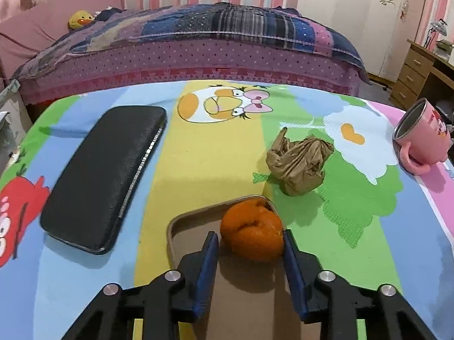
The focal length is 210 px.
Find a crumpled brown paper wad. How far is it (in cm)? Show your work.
Position in the image: (297, 164)
Opposite edges: (266, 154), (323, 173)
Size in pixels = sqrt((323 - 266)**2 + (173 - 154)**2) = 60 px
Actual size ~ 4.4 cm
Distance = focal length * actual size / size in pixels = 210 * 4.4 / 60 = 15.4 cm
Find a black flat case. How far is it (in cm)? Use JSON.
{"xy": [106, 176], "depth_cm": 13.8}
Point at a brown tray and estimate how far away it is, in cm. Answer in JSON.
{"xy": [249, 301], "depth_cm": 10.9}
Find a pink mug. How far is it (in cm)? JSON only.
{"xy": [421, 136], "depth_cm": 18.5}
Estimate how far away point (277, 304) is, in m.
0.110
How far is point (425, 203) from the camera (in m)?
0.175
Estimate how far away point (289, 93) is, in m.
0.253
